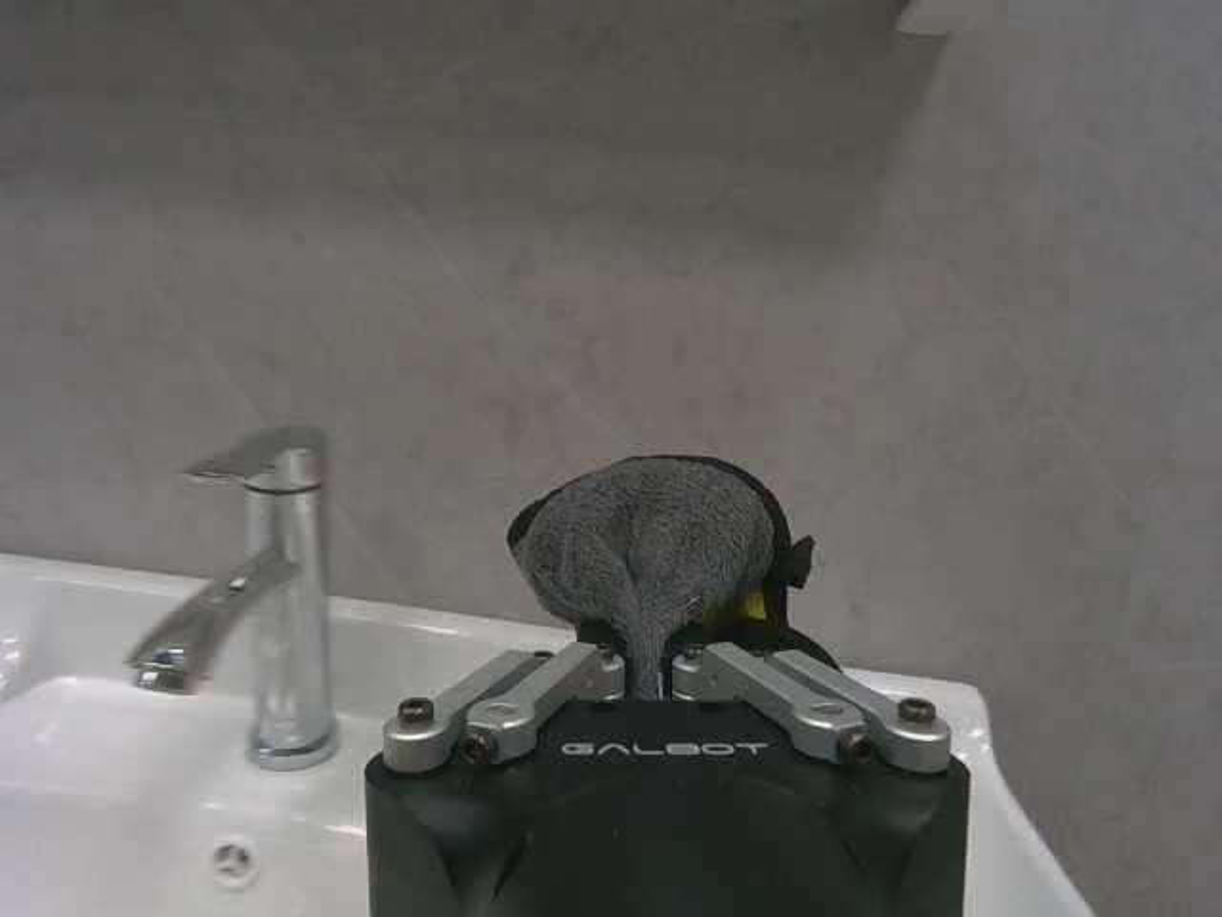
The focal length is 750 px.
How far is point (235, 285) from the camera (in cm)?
45.2
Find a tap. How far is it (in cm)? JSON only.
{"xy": [277, 587], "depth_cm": 37.9}
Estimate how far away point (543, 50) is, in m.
0.411
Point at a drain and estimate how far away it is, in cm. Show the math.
Location: (231, 864)
Endpoints: (210, 871), (256, 856)
Size in pixels = sqrt((256 - 210)^2 + (871 - 856)^2) = 48 px
Real size ≈ 2.5 cm
Distance from the camera = focal length * real size / size in pixels = 750 * 2.5 / 48 = 39.1 cm
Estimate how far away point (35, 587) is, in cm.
47.9
